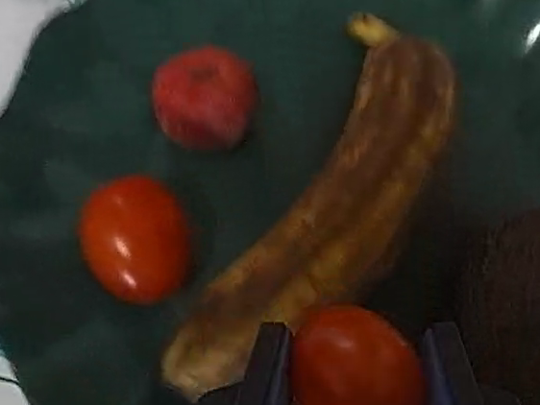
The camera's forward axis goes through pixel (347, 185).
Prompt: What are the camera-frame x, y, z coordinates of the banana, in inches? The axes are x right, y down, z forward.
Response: (-0.1, 0.5, 6.1)

